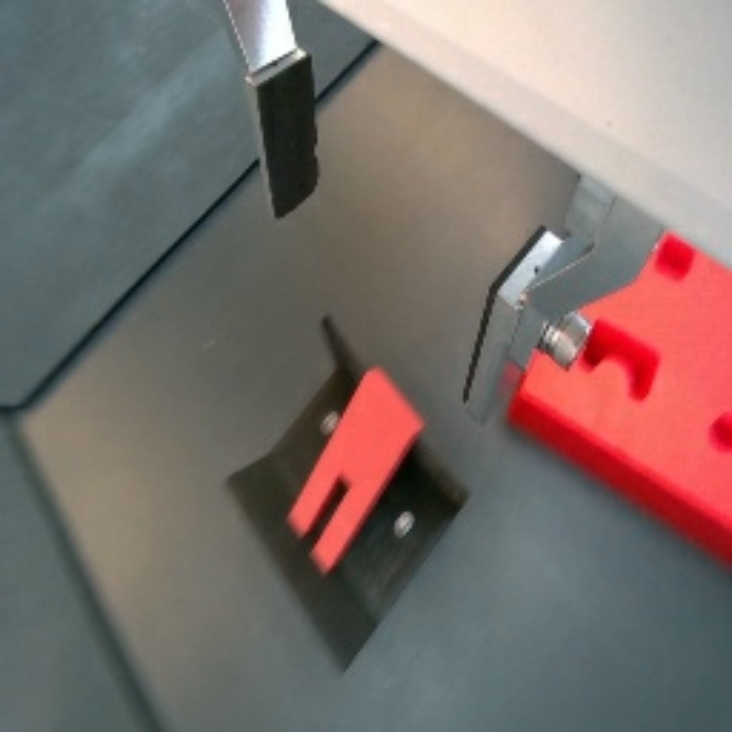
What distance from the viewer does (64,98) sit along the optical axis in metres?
0.342

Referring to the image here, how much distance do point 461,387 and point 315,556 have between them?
141 millimetres

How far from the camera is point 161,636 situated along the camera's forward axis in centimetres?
31.4

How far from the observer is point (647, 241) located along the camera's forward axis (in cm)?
8.0

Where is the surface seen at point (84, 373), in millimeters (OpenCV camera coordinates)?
(-232, 4, 375)

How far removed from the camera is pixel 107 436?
1.174ft

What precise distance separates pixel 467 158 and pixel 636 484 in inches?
9.25

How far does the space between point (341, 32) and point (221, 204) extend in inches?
6.50

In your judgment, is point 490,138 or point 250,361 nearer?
point 250,361

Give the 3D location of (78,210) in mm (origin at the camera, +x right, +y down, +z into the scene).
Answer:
(-226, -95, 358)

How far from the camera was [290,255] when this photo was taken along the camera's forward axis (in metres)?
0.382

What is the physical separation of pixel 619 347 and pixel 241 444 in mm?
272

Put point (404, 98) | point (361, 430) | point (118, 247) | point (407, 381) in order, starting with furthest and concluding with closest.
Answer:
1. point (404, 98)
2. point (118, 247)
3. point (407, 381)
4. point (361, 430)

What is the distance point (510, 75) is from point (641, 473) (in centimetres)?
25.7

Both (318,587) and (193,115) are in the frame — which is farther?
(193,115)

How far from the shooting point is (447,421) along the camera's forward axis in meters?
0.332

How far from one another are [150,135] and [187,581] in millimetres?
270

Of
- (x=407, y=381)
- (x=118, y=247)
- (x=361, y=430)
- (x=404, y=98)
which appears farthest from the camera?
(x=404, y=98)

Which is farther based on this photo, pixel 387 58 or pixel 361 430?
pixel 387 58

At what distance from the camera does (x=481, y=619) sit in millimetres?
295

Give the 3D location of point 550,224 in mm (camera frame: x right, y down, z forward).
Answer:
(158, -87, 364)

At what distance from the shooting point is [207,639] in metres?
0.311

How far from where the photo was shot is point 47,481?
1.160 ft
